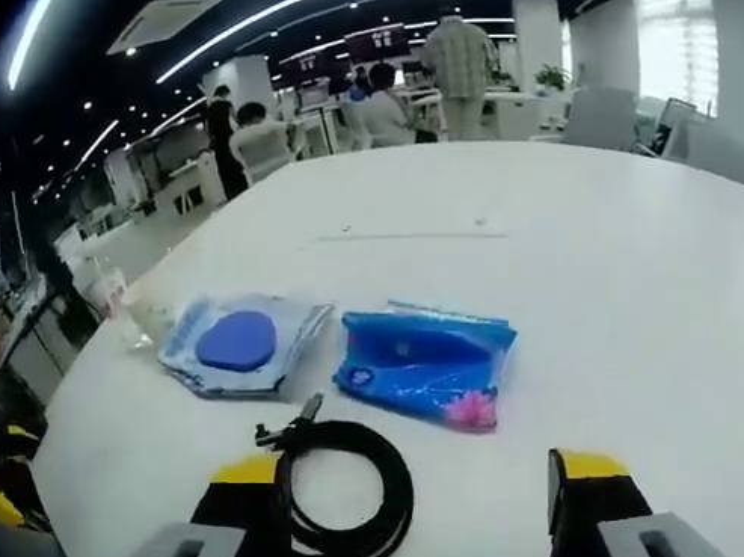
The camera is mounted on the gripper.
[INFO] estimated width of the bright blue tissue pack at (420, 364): 7.4 cm
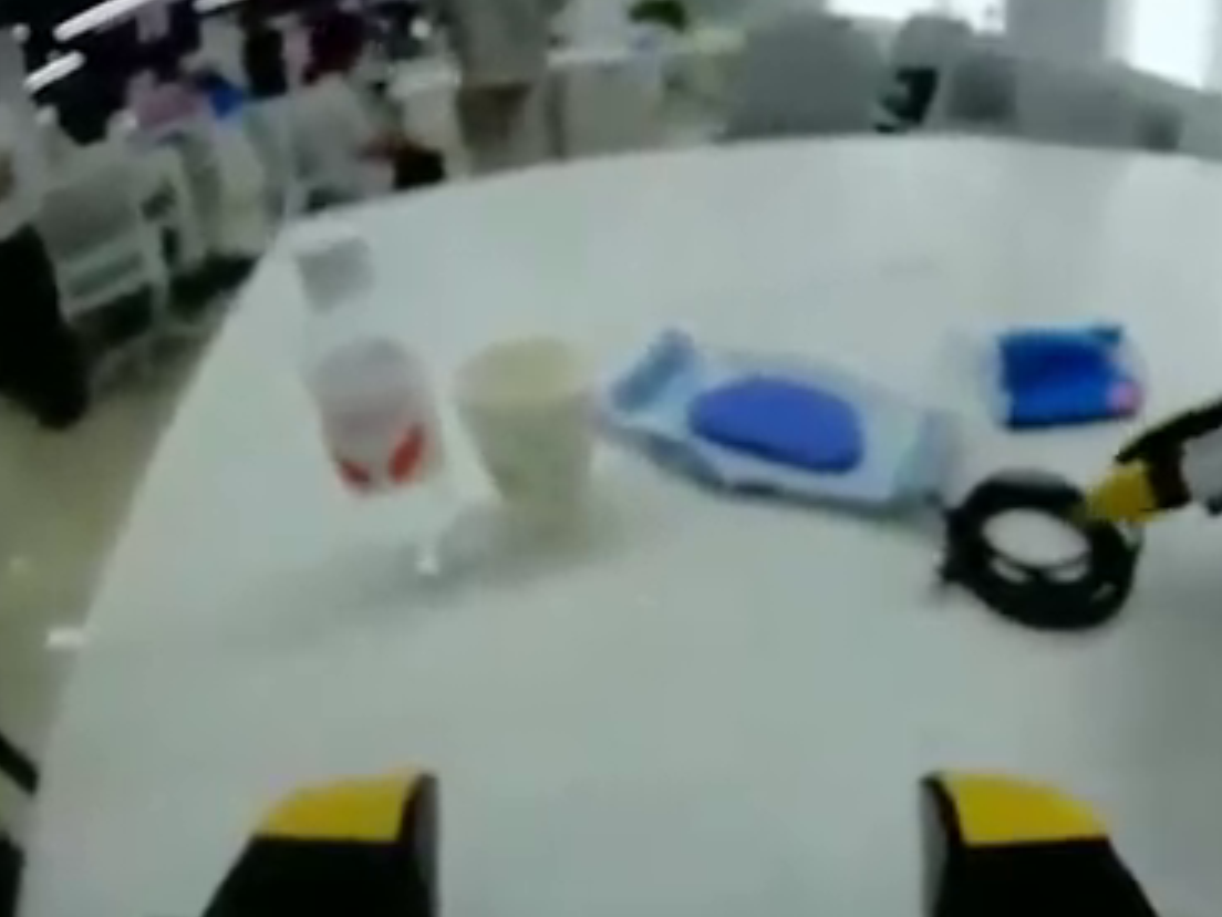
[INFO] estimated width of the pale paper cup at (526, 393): 6.1 cm
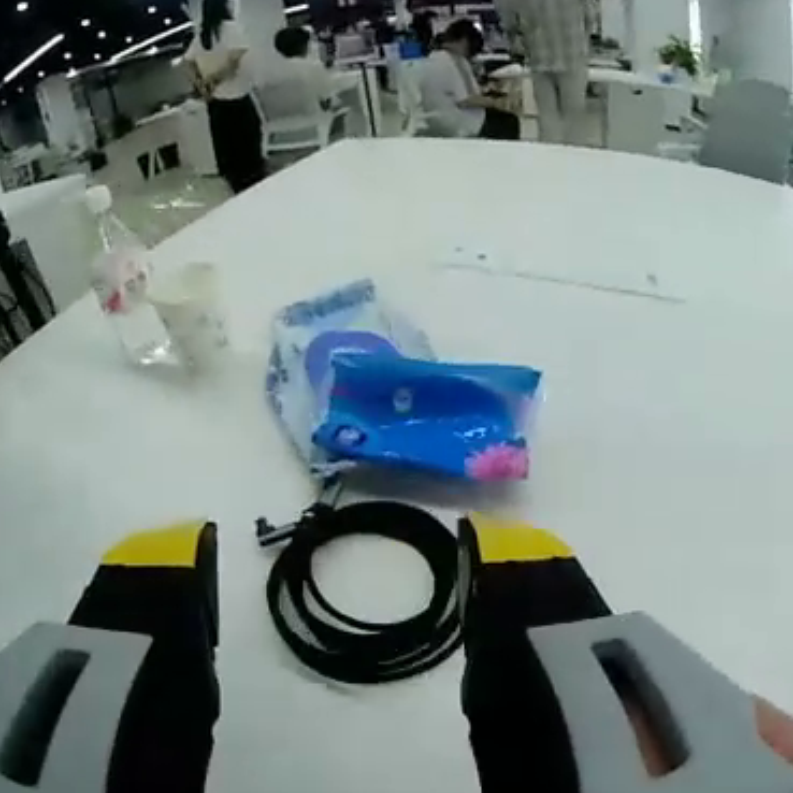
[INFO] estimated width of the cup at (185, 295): 5.2 cm
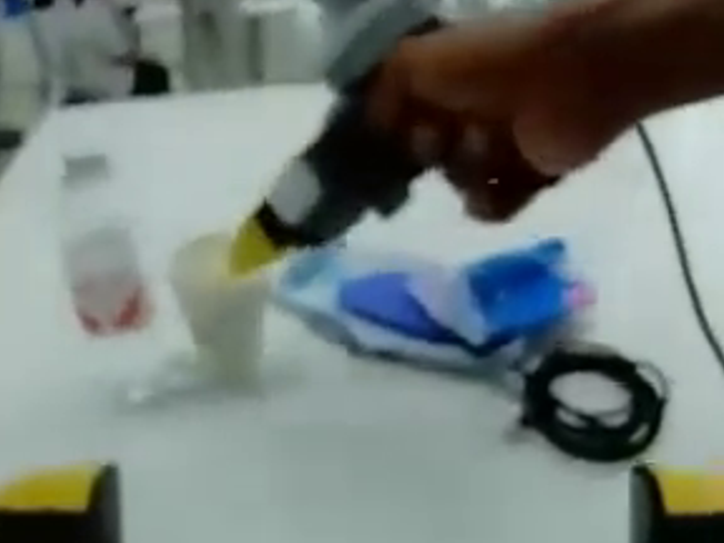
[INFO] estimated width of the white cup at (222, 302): 5.7 cm
